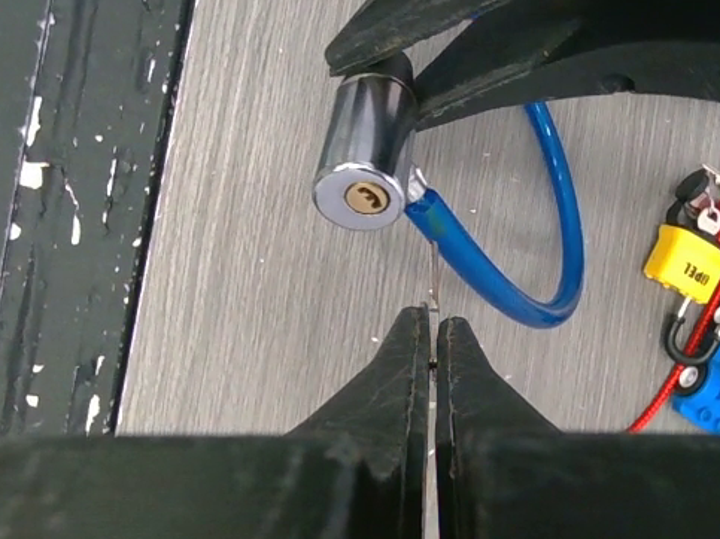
depth reading for the spot at pixel [436, 103]: 18.9 cm
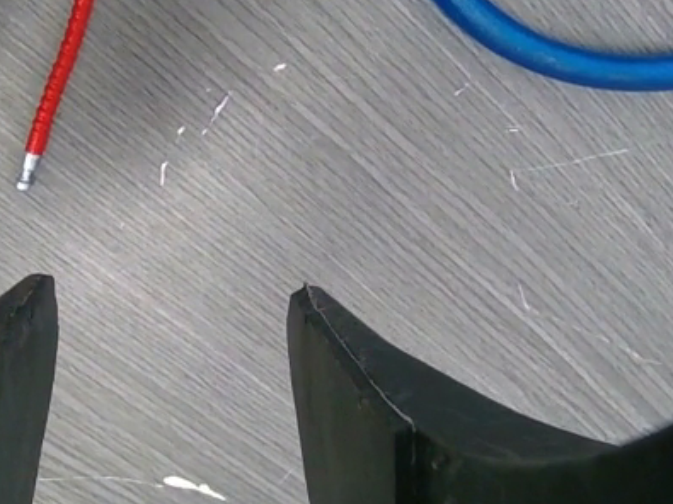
depth reading for the spot at pixel [123, 55]: 22.0 cm
